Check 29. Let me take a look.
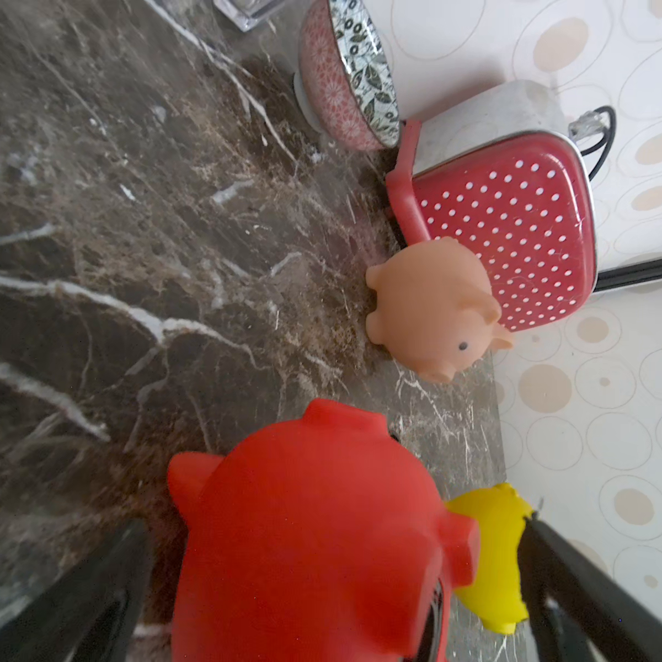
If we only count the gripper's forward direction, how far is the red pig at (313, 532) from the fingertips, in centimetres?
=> Around 0.8 cm forward.
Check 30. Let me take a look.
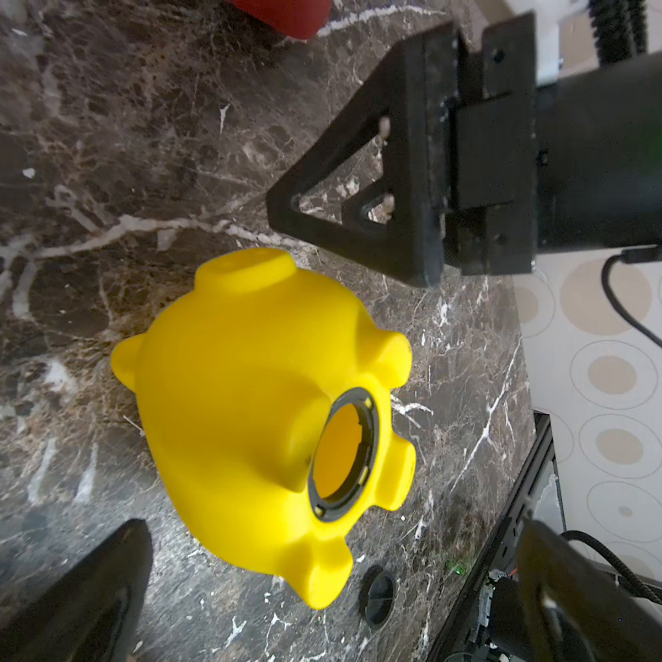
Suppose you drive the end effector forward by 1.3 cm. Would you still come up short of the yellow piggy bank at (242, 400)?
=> yep
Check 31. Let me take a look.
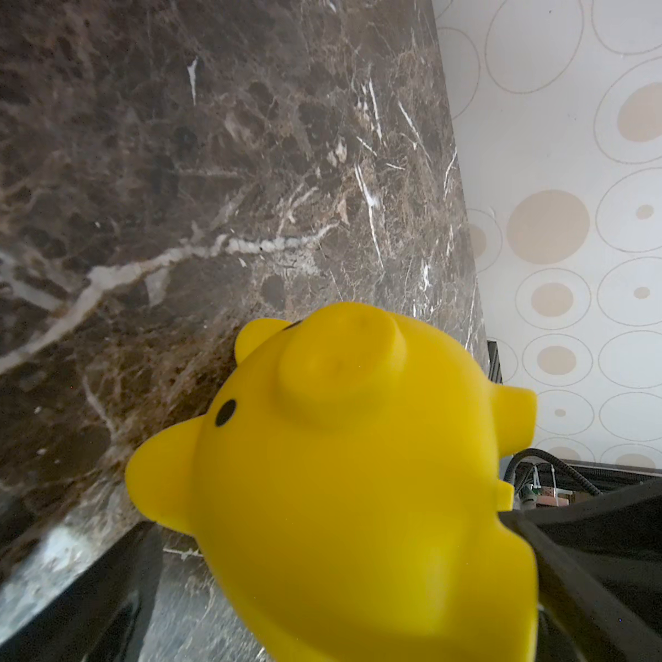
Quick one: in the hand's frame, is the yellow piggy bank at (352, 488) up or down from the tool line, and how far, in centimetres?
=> You need 2.5 cm up.
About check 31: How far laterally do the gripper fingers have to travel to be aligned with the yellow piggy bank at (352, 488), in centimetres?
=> It's 0.4 cm right.
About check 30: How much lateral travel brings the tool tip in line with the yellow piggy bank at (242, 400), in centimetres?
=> 2.6 cm left, more or less.
